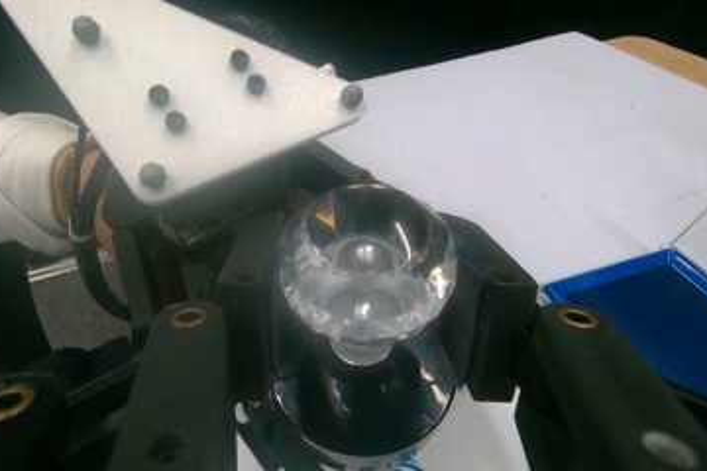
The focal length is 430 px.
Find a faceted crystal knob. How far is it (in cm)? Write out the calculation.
Position in the image: (368, 260)
Opposite edges: (301, 316), (432, 212)
Size in the image = √((432 − 301)² + (316 − 212)²) = 167 px
Actual size ≈ 3.1 cm
Depth = focal length × actual size ÷ size in the image = 430 × 3.1 ÷ 167 = 8.0 cm
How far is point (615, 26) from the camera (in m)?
1.183
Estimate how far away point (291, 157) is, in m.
0.160
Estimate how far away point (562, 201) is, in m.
0.300
